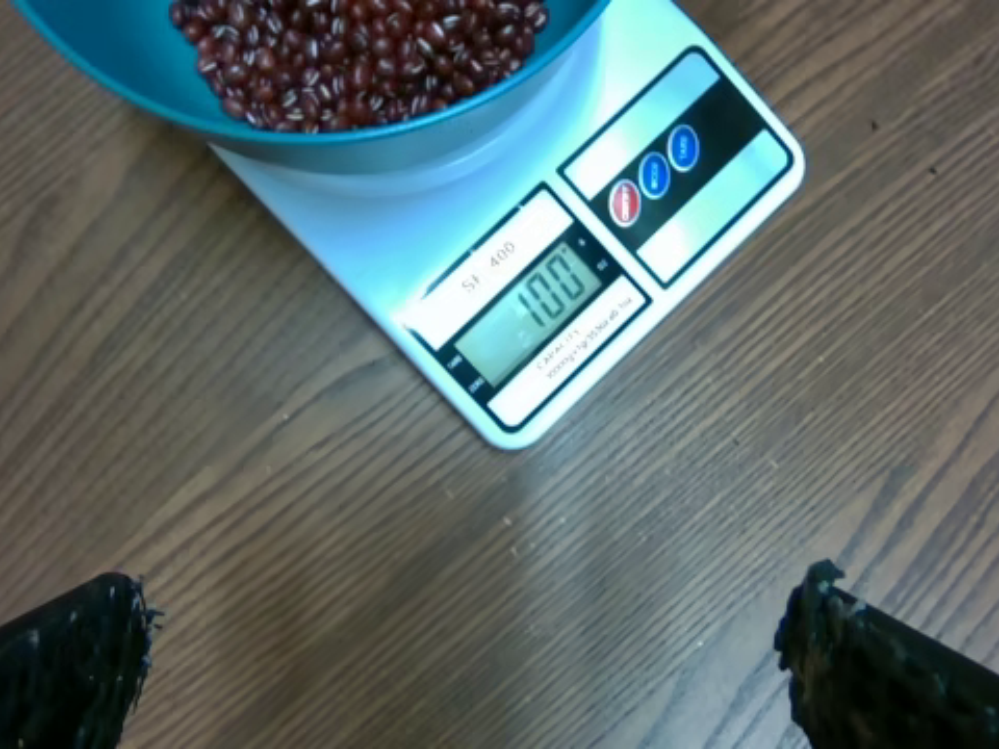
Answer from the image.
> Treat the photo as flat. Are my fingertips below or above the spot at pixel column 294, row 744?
Above
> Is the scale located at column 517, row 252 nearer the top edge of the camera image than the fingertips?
Yes
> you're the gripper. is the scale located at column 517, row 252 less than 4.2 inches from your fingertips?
No
